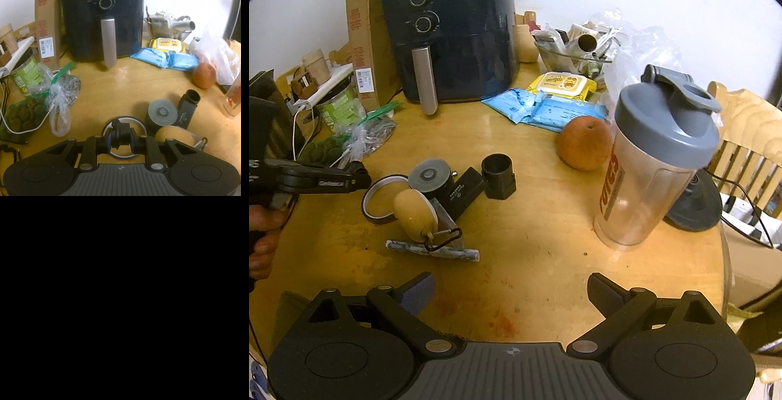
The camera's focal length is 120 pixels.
Prompt: Roughly how much farther back than point 140,13 is point 61,60? Give it in cm. A rough figure will do.
Response: 10 centimetres

Prompt: how far away is the wooden tabletop seen at 122,85 from the camera in this shot
Give it in cm. A rough figure will do.
Response: 31 centimetres

Prompt: Guess how far point 99,100 is from the lens. Give it in cm. A rough figure will do.
Response: 28 centimetres

Prompt: Is point 160,118 further away from the camera than point 127,21?
Response: no

Prompt: What is the range offset of point 204,124 behind point 21,124? Give it in cm. A rough figure will do.
Response: 5 centimetres

Prompt: Give the 3D distance separating point 99,100 and the wooden tabletop seen at 122,85. Give it in cm. A rough figure will do.
Response: 7 centimetres

